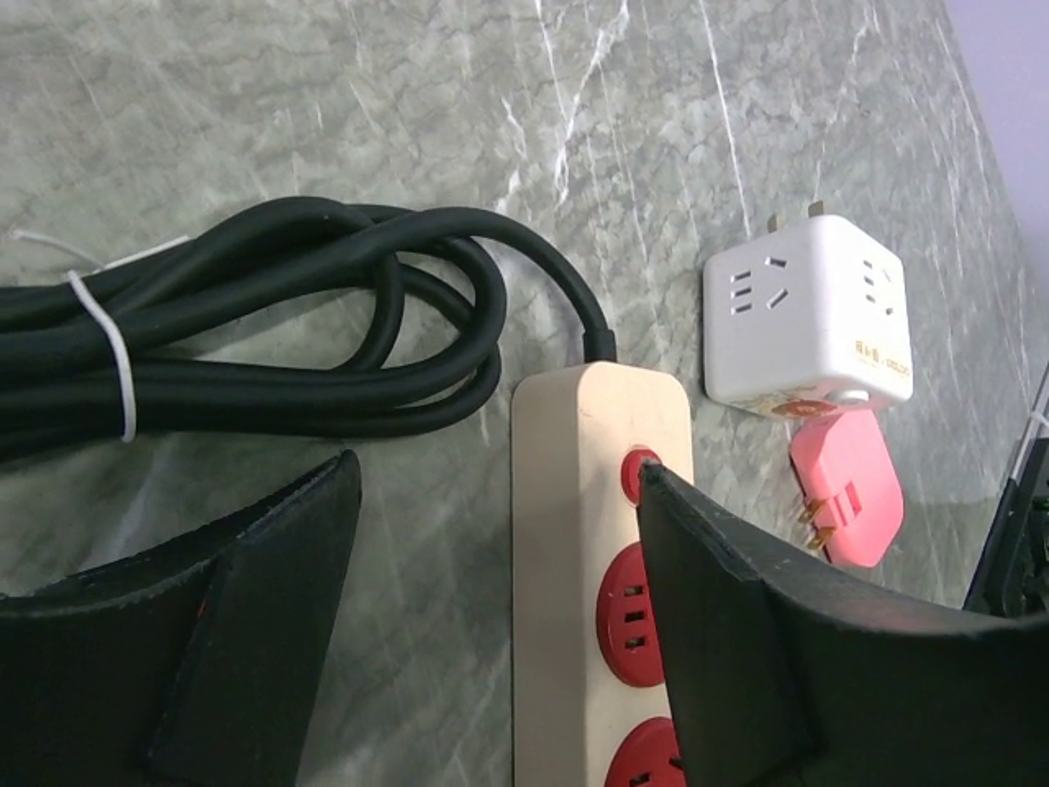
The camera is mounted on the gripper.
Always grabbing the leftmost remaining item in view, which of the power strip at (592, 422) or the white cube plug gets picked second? the white cube plug
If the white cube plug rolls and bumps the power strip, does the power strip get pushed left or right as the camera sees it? left
